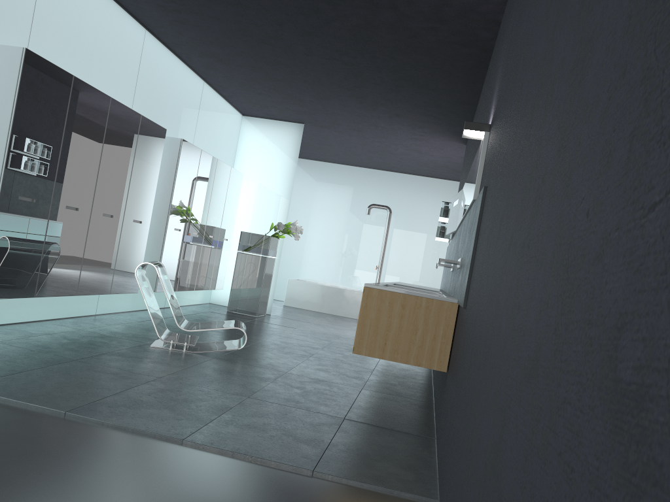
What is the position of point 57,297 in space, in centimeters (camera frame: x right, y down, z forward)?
(-320, 39, 667)

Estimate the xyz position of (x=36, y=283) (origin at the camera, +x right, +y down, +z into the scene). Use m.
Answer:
(-2.92, 0.19, 5.68)

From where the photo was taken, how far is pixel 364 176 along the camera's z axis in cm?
1492

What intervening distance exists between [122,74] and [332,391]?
4720 mm

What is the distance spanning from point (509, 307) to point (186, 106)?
26.7ft

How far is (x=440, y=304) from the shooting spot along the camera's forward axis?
14.5ft

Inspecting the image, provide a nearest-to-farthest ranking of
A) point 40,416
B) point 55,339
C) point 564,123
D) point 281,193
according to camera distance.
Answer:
1. point 564,123
2. point 40,416
3. point 55,339
4. point 281,193

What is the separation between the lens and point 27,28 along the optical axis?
5.52 meters

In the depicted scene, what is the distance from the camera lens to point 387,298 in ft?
14.7

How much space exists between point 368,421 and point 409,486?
1.29 metres

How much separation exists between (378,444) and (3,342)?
3447 mm

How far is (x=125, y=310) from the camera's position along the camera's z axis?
8257 millimetres

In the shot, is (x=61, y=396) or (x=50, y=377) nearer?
(x=61, y=396)

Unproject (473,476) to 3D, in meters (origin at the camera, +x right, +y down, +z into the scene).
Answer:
(0.48, 0.74, 2.01)

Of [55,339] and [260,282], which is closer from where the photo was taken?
[55,339]

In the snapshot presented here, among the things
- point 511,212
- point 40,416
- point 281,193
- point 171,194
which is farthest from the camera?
point 281,193

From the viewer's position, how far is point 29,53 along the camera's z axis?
5.06 meters

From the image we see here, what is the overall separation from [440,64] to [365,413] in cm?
435

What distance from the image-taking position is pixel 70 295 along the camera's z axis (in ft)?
20.5

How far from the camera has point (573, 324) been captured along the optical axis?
1050mm

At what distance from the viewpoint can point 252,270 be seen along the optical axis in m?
10.5

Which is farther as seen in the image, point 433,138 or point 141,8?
point 433,138

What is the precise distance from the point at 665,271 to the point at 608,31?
0.71 meters
